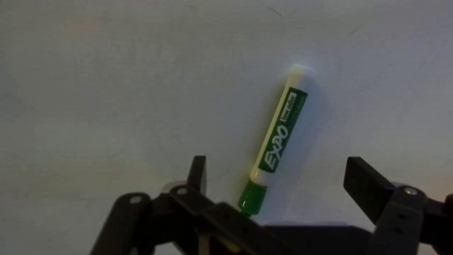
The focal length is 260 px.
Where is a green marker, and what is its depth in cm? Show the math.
Position in the image: (293, 97)
Edge pixels: (265, 137), (285, 145)
Apparent size = sqrt((285 - 265)^2 + (145 - 137)^2) = 22 px
True size ≈ 1.7 cm
Distance from the camera = focal length * true size / apparent size = 260 * 1.7 / 22 = 20.1 cm
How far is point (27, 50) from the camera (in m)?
0.201
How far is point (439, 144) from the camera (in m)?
0.211
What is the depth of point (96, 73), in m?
0.204
